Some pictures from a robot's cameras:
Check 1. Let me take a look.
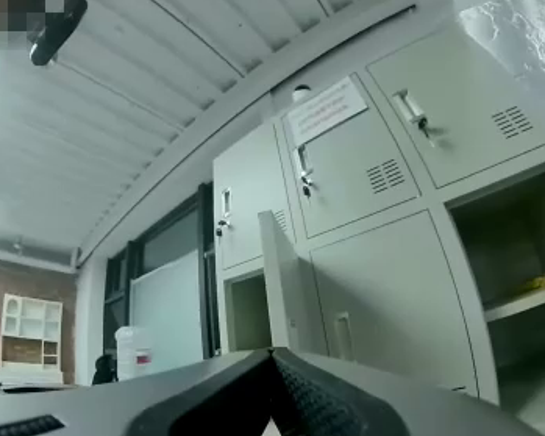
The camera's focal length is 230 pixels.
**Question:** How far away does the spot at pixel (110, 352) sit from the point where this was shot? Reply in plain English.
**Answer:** Depth: 2.70 meters.

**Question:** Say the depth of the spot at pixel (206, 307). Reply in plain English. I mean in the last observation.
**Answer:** Roughly 1.65 meters from the viewpoint.

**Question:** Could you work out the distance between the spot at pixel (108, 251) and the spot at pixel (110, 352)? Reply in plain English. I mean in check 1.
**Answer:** 1.54 meters

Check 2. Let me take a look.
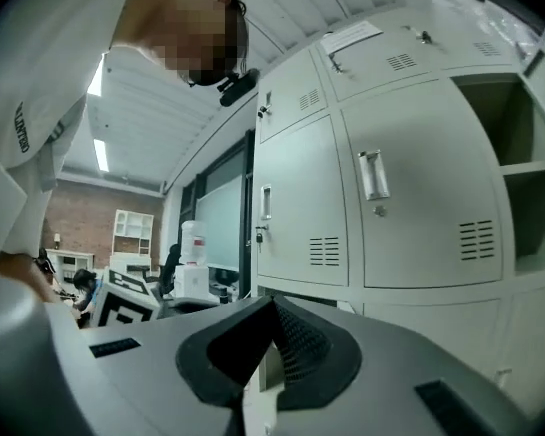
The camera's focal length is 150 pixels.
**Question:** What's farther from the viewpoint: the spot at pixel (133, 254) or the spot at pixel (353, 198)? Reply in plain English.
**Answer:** The spot at pixel (133, 254).

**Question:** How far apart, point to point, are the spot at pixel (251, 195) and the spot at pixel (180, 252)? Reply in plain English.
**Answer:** About 1.42 meters.

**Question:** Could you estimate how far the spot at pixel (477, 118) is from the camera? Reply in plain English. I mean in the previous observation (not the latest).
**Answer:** The spot at pixel (477, 118) sits about 0.37 meters away.

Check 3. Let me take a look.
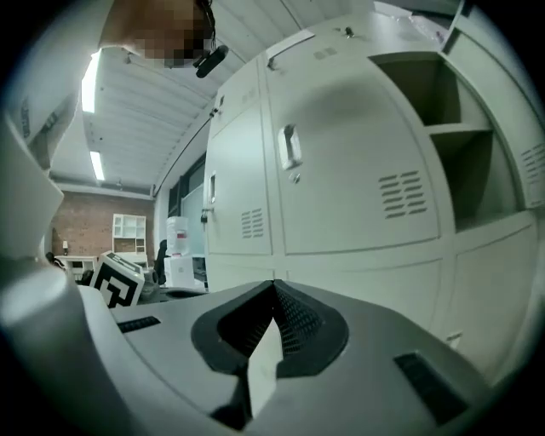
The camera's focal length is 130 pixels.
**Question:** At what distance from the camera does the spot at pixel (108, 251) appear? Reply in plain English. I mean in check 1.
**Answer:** The depth is 3.24 meters.

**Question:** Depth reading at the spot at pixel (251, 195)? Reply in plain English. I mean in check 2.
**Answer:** Close to 1.64 meters.

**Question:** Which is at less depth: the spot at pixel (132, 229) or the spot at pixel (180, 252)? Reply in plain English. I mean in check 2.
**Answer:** The spot at pixel (180, 252).

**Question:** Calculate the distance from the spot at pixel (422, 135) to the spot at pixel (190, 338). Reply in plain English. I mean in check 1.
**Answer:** Approximately 2.11 meters.

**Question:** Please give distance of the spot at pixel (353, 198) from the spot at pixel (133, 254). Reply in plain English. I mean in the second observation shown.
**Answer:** It comes to 4.72 meters.

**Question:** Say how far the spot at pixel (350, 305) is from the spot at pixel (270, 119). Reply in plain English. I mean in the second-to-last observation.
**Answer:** They're about 0.60 meters apart.

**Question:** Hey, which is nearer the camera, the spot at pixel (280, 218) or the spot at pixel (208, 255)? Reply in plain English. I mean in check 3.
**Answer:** The spot at pixel (280, 218) is the nearer one.

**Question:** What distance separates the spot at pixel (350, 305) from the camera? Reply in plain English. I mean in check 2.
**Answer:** Somewhere near 0.25 meters.

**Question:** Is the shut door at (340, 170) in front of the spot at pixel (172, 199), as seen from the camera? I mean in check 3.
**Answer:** Yes.

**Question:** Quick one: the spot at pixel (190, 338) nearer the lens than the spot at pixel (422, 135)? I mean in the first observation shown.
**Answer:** No.

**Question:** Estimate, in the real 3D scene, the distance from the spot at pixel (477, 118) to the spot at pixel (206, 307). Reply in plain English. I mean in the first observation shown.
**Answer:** My estimate is 1.79 meters.

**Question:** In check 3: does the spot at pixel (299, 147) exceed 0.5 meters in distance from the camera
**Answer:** No.

